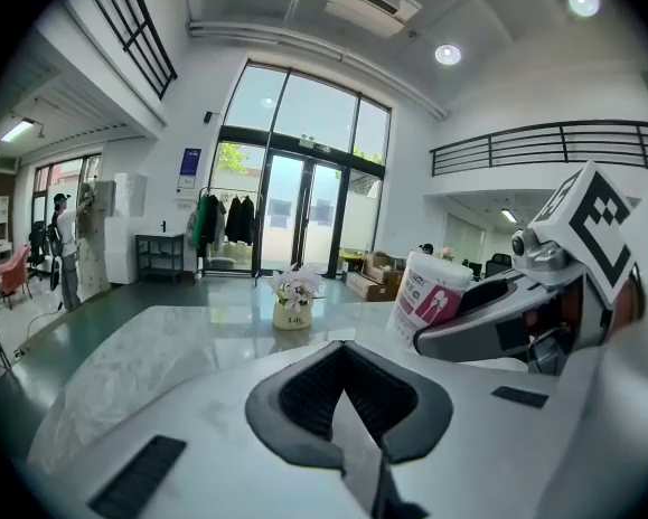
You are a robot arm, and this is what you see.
Depth to pixel (244,230), please. Measure in cm.
Answer: 249cm
does pixel (227,195) sit closer to the lens than pixel (403,233) does
Reply YES or NO.
Answer: YES
distance from camera to pixel (366,301) in cm?
Answer: 269cm
what's the real distance pixel (443,192) to pixel (244,230)
Measure in cm.
Answer: 419cm
Need depth of pixel (435,206) from the camera. Measure in cm.
Answer: 385cm
What's the camera's distance to pixel (367,226) in cm?
Answer: 368cm
Depth of pixel (443,192) from the viewer in cm?
Answer: 323cm
I need the actual distance from pixel (403,233) to pixel (367,226), not the on-screen one. Measure in cm.
Answer: 87cm
